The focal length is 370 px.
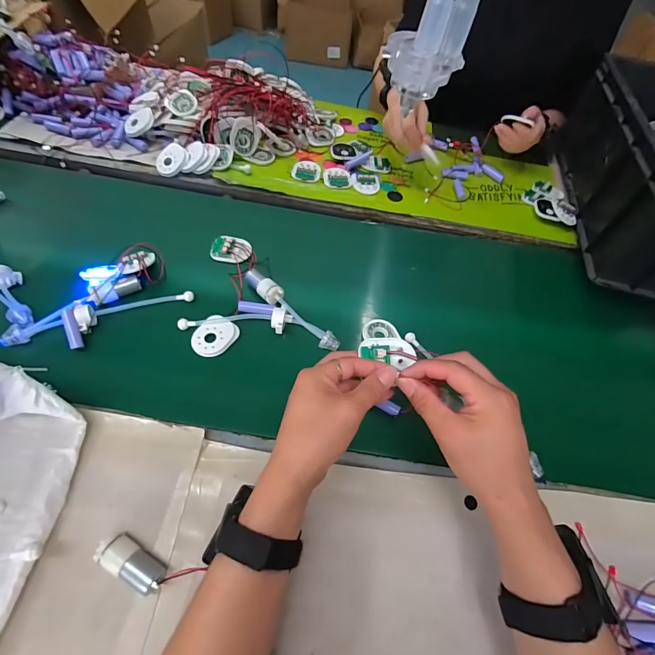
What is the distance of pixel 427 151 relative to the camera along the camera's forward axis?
24.37 inches

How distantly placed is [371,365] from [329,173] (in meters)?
0.451

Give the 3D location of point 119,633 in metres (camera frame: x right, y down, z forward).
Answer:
(-0.176, 0.259, 0.311)

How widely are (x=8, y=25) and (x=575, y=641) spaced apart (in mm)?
1112

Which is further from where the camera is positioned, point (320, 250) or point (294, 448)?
point (320, 250)

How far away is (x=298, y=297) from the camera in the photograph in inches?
27.46

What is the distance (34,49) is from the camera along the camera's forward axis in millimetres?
638

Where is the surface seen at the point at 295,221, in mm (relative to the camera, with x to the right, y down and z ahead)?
(-59, -192, 664)

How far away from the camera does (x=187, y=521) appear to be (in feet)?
1.157

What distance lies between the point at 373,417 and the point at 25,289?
479 mm

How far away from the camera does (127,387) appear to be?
0.488 m

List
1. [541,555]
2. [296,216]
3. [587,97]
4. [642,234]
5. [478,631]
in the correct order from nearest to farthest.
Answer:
[541,555] → [478,631] → [642,234] → [296,216] → [587,97]

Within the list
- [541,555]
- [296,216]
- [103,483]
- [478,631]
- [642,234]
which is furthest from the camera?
[296,216]

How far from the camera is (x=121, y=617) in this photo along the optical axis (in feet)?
1.039

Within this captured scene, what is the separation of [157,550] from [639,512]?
19.37 inches

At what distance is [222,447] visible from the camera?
1.275ft

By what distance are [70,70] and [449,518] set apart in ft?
3.048

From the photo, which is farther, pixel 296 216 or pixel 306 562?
pixel 296 216

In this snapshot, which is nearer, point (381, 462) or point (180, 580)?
point (180, 580)

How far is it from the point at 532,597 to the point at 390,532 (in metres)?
0.130

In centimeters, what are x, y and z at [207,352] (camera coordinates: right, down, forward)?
(-15.0, 3.1, 45.7)

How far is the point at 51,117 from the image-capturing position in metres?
0.671

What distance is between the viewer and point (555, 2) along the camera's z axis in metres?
0.747
